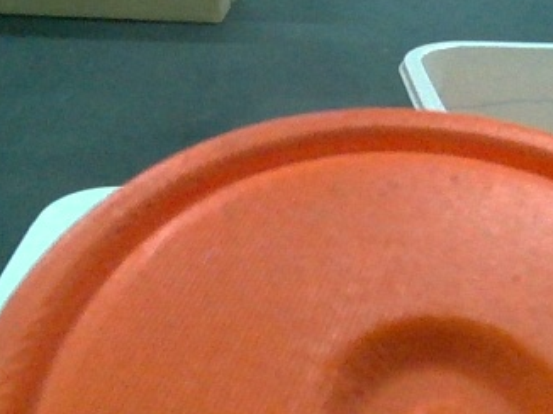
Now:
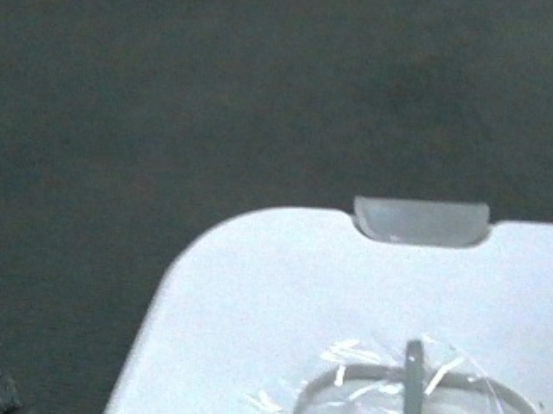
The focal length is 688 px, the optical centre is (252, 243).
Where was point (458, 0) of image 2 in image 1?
[237, 86]
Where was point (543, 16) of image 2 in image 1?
[289, 95]
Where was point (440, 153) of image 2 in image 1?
hidden
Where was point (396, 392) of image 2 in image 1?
hidden
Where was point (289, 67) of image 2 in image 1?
[118, 123]
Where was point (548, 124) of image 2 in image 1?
hidden
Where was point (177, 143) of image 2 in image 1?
[40, 164]
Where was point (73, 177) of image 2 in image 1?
out of view
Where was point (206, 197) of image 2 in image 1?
[59, 190]
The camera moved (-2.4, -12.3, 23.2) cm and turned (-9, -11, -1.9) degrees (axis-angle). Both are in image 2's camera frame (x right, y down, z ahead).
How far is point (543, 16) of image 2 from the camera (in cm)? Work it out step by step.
Same point in image 1: (289, 95)
Lens distortion: small
Corrected for the turn = (289, 95) rotated by (9, 11, 1.9) degrees = (437, -26)
Shift in x = 437 - 543 = -106 px
Pixels from centre = 437 - 252 = 185 px
Depth = (focal length * move right - pixels from centre * move ahead) / shift = (688 * (-2.4) - 185 * 23.2) / (-106) = (-1651.2 - 4292) / (-106) = -5943.2 / (-106) = 56.1 cm
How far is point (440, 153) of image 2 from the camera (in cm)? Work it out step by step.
Same point in image 1: hidden, so can't triangulate
Depth ≈ 40.8 cm
